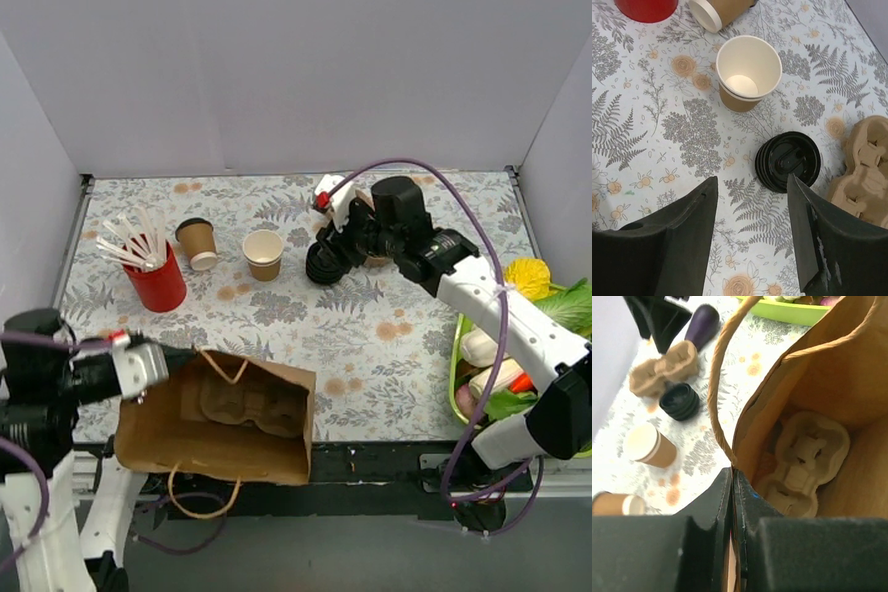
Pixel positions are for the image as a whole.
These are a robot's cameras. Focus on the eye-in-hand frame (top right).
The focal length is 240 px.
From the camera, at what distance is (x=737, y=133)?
405 mm

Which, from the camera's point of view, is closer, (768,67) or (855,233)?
(855,233)

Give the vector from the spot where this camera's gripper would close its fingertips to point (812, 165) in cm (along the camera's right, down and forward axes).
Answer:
(10.1, 0.6, 20.9)

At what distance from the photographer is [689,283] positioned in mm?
86

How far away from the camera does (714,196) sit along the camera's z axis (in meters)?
0.137

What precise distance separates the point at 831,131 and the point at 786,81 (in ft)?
0.401

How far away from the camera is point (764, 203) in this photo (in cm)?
38.8

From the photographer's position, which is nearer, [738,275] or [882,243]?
[882,243]

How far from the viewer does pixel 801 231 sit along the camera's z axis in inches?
4.01

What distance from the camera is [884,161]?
1.309 ft

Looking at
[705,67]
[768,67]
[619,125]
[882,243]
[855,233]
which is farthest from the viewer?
[705,67]

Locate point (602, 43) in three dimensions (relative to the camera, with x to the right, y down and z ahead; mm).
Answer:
(-222, -168, 402)

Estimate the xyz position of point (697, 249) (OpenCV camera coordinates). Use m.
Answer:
(-0.017, 0.041, 0.098)

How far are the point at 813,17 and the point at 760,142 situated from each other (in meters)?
0.283

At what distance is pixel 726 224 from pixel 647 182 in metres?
0.135

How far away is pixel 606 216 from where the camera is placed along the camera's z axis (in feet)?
1.156

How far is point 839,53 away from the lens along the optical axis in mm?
467

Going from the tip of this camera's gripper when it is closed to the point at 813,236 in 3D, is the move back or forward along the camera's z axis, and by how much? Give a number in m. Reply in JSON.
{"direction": "back", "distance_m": 0.066}

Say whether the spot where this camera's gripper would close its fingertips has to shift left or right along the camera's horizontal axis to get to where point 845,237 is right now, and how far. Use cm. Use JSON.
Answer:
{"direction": "right", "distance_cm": 1.7}

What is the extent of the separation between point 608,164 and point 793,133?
0.276m

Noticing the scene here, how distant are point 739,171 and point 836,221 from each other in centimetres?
31.5

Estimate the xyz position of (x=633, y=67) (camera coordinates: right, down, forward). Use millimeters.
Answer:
(-173, -130, 402)

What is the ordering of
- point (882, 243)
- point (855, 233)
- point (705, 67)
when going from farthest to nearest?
1. point (705, 67)
2. point (855, 233)
3. point (882, 243)

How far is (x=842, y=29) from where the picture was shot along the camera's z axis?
48.0 centimetres

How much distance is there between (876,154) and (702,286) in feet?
1.307

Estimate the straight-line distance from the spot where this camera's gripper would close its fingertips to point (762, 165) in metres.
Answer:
0.197

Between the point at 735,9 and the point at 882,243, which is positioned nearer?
the point at 882,243
